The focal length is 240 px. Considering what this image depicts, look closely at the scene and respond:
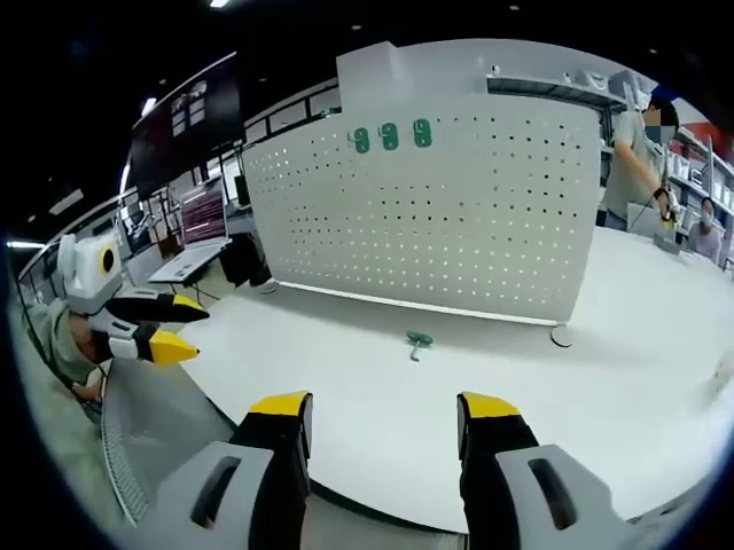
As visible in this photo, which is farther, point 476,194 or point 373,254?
point 373,254

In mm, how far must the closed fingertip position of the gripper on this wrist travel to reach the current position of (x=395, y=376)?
217

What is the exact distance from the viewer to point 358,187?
394 mm

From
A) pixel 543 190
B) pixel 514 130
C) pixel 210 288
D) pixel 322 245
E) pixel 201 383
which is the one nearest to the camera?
pixel 514 130

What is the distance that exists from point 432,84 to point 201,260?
2834mm

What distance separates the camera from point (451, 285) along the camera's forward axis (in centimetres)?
41.4

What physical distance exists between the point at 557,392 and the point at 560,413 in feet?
0.115

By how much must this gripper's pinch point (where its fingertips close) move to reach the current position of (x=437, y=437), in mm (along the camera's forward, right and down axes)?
(108, 54, 126)

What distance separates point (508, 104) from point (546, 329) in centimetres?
36.8

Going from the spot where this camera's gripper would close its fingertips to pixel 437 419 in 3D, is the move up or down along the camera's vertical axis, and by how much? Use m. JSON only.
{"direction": "down", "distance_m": 0.113}

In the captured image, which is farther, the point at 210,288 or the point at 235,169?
the point at 235,169

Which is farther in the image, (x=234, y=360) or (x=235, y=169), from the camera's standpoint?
(x=235, y=169)

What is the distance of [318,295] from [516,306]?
0.422 m

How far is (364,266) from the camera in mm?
475

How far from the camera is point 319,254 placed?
1.677 ft

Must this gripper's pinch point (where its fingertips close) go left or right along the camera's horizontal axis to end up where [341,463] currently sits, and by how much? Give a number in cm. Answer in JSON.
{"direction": "left", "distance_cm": 5.7}

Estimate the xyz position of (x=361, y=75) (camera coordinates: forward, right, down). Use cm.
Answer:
(210.9, -22.9, -247.4)

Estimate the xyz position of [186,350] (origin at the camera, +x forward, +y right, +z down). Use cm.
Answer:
(15.5, -17.0, 6.0)

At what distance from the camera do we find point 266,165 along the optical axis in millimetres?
451

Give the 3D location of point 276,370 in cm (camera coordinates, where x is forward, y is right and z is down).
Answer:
(35.8, -17.2, 14.7)

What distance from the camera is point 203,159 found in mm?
554

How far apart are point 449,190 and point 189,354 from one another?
1.243 feet

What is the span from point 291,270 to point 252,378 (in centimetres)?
30.5

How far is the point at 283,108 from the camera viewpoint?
3.395 m

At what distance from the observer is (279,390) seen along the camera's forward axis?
12.64 inches

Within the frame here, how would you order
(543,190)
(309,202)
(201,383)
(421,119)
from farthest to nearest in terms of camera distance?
(309,202), (201,383), (421,119), (543,190)

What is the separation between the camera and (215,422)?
0.272 m
